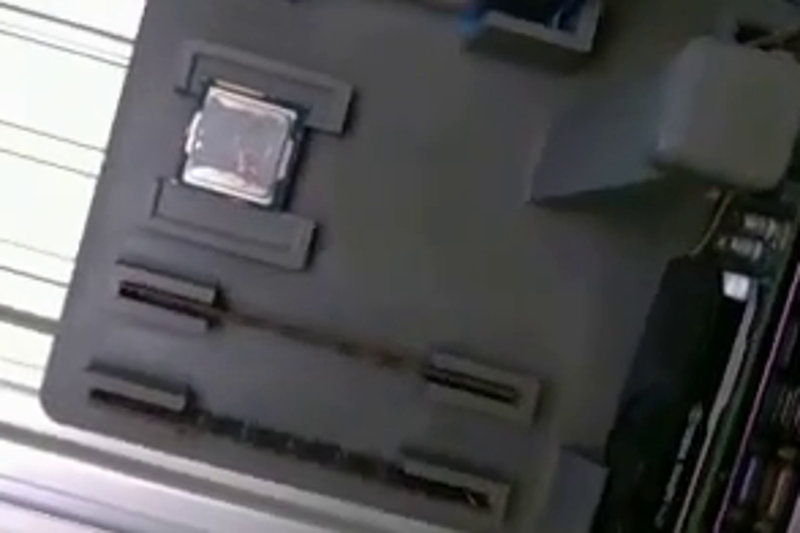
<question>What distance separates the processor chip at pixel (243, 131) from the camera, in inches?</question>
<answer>13.9 in.</answer>
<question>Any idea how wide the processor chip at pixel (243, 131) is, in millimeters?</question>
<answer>36 mm.</answer>
